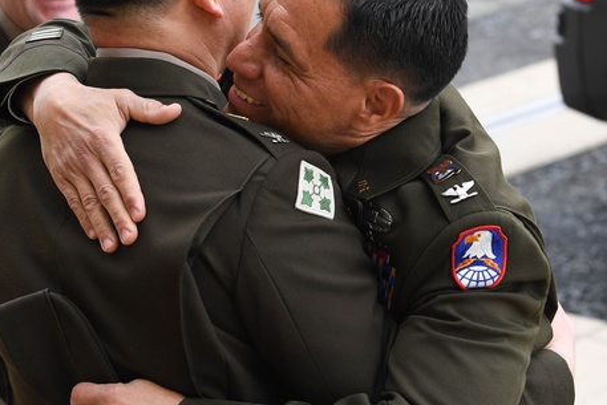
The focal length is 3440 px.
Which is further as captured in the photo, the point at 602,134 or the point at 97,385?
the point at 602,134

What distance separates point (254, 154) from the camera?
3630 millimetres

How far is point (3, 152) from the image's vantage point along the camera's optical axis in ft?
13.2

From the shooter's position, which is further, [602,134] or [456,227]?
[602,134]

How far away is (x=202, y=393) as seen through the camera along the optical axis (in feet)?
12.0

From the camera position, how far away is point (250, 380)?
369 centimetres

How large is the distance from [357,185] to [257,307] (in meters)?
0.38

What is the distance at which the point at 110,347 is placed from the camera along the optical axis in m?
3.70

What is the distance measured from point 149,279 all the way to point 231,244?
0.10 meters

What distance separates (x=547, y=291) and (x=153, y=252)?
1.74 feet

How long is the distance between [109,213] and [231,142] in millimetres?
167

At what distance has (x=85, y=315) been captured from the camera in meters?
3.69

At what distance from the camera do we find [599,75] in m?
10.5

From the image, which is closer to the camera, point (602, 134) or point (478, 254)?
point (478, 254)

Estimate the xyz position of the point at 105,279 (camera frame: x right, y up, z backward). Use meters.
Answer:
(-0.21, -0.08, -3.62)

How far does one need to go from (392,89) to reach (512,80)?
11.2m

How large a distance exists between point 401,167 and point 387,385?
0.35 meters

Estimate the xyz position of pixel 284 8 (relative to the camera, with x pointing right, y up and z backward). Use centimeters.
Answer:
(-2, 21, -374)

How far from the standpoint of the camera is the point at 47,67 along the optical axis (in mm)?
4178

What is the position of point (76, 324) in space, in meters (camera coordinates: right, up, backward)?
(-0.24, -0.13, -3.66)

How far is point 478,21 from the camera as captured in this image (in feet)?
54.9
